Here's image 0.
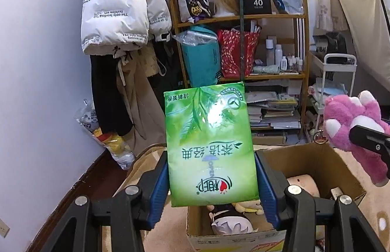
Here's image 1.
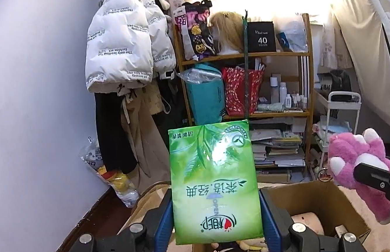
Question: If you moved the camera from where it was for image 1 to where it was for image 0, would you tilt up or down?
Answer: down

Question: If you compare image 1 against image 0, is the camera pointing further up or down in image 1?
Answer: up

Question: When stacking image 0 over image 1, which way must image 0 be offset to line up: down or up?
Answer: down

